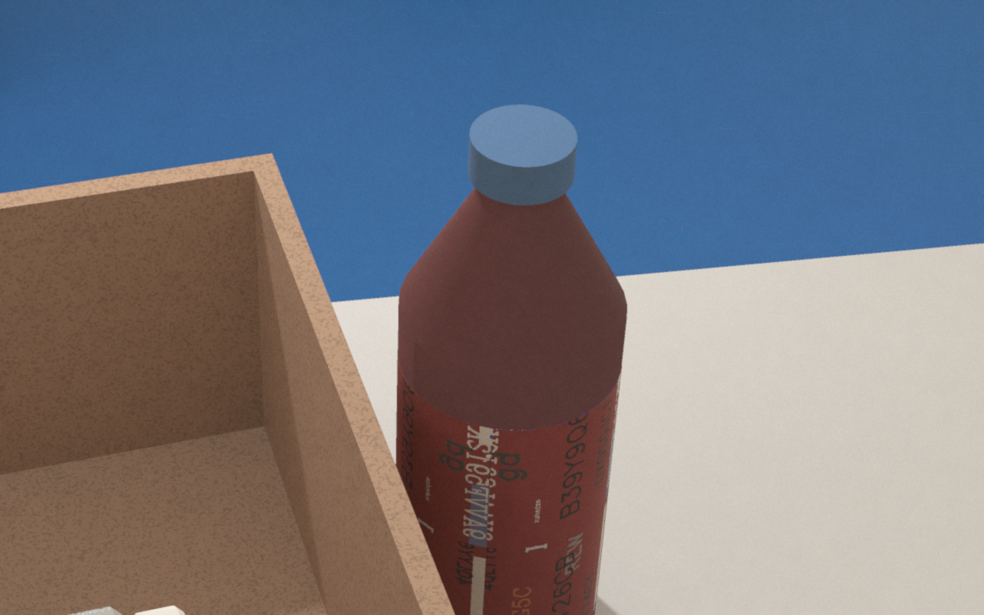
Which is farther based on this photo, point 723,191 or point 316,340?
point 723,191

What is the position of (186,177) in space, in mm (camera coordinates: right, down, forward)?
(-101, -43, 680)

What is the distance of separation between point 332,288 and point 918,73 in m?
0.699

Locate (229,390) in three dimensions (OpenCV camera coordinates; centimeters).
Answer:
(-9.5, 3.0, 74.2)

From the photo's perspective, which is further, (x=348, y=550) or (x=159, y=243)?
(x=159, y=243)

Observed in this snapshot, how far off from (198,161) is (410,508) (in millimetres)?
1433

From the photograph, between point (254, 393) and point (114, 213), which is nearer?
point (114, 213)

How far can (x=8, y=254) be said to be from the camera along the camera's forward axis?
0.675 meters

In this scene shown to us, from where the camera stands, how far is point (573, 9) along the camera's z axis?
220.1 centimetres

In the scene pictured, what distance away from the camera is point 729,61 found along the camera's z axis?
84.07 inches

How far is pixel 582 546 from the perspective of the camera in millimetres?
642

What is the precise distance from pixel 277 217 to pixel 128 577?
137 mm

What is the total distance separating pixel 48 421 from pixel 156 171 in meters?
0.106

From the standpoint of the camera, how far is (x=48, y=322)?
2.289 feet

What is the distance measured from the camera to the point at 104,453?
743mm

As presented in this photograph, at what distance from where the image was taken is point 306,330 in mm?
637

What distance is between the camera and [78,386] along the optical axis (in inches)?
28.33
